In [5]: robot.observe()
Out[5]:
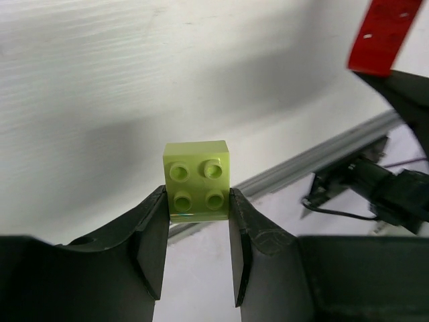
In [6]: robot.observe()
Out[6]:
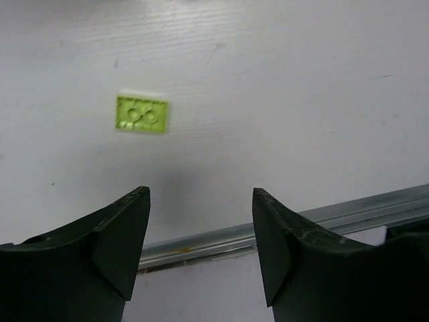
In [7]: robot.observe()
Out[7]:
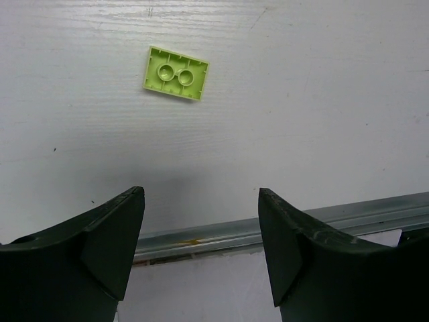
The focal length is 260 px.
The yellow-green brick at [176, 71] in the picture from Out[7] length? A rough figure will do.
2 inches

